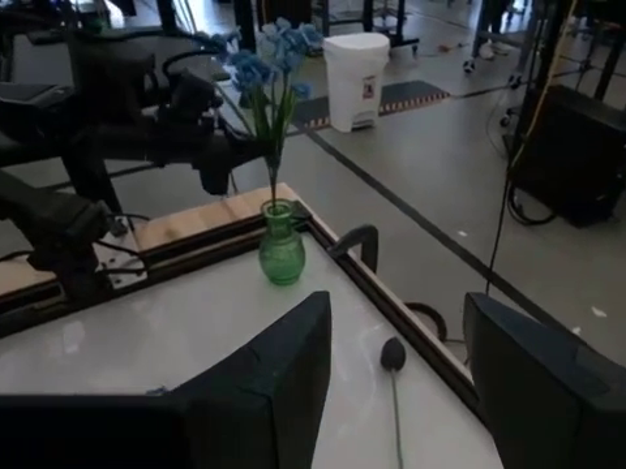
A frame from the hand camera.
Question: For my lab report, what is the width of the green vase near (281, 249)?
1: 4.2 cm
2: 6.1 cm
3: 2.9 cm
Answer: 2: 6.1 cm

Question: How much does the green vase near (281, 249) measure along its longest side?
1: 13.5 cm
2: 8.1 cm
Answer: 1: 13.5 cm

Question: Please report the distance between the lens and the green vase near (281, 249).
1: 138.6 cm
2: 63.9 cm
Answer: 2: 63.9 cm

